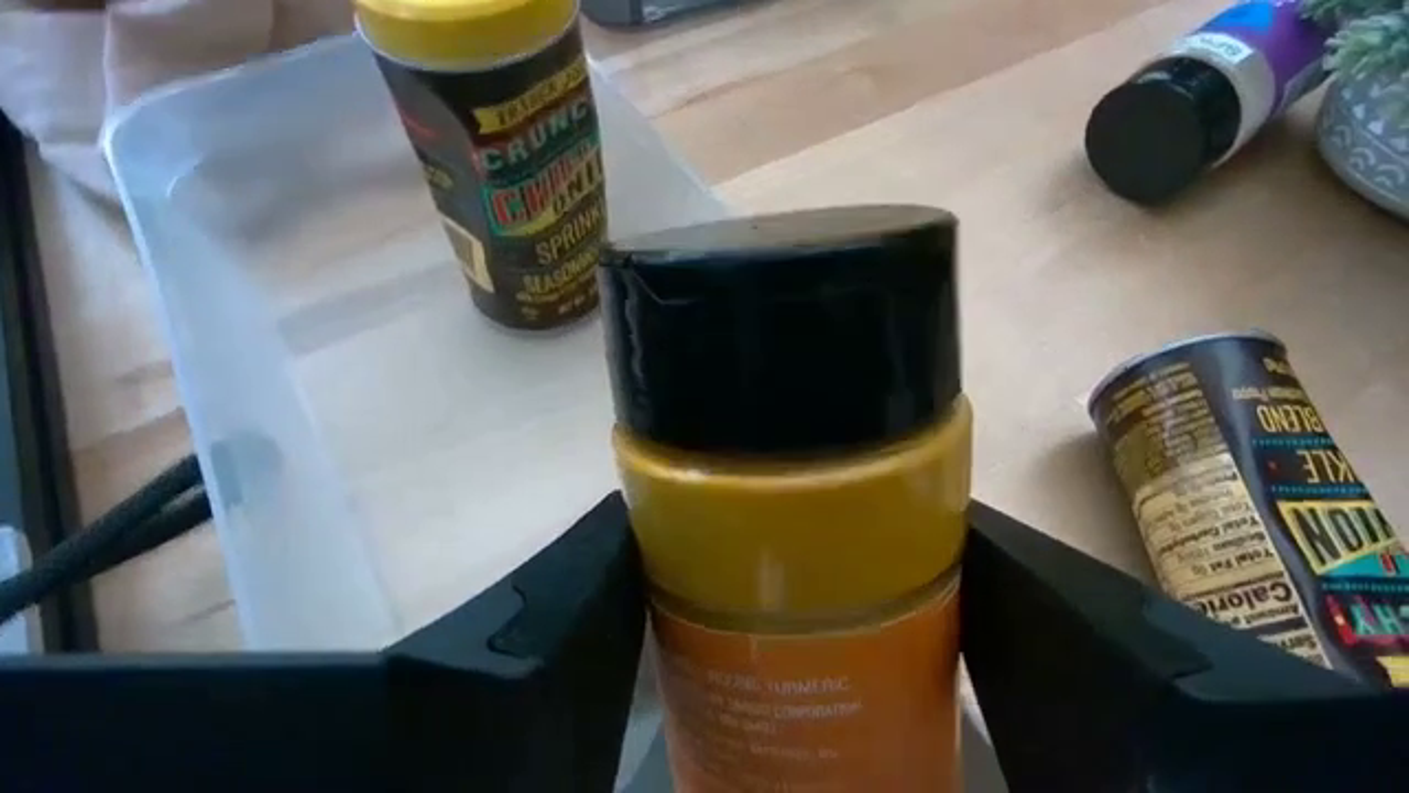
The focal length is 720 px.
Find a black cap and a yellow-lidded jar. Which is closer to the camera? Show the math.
Black cap: pixel (787, 342), depth ≈ 7.1 cm
Yellow-lidded jar: pixel (489, 155), depth ≈ 18.3 cm
Compare the depths: 7.1 < 18.3
Closer to the camera: black cap
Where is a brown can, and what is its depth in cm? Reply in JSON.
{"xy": [1253, 507], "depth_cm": 16.2}
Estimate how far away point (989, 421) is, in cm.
22.4
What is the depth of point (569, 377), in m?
0.23
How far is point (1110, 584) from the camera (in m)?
0.07
